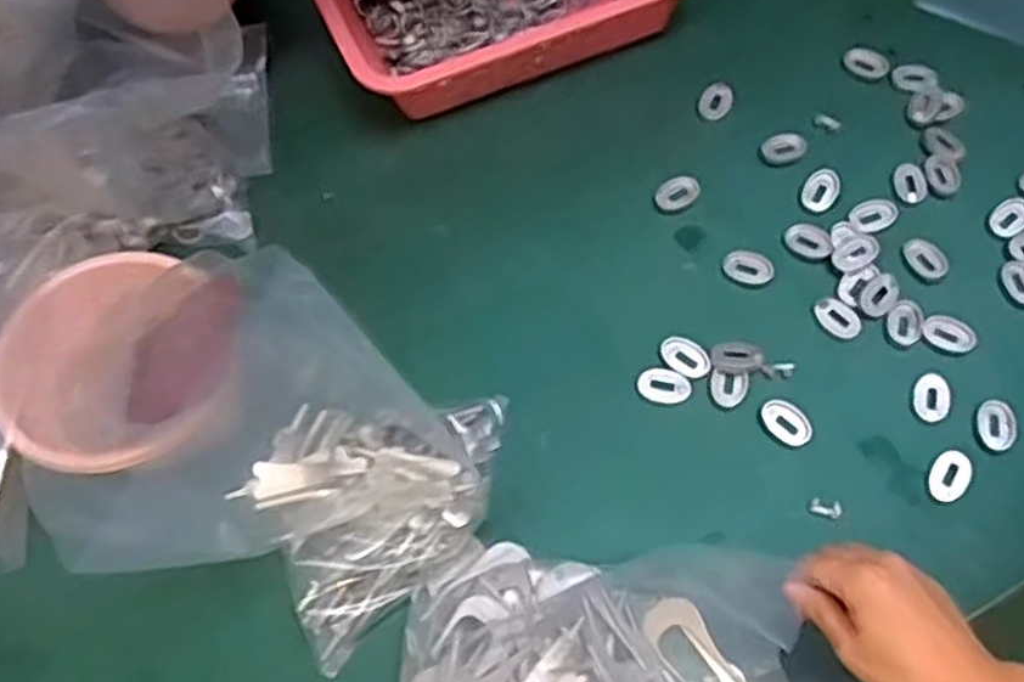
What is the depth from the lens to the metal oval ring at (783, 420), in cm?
65.5
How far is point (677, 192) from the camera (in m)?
0.736
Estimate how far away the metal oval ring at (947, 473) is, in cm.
64.3
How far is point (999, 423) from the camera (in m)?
0.655
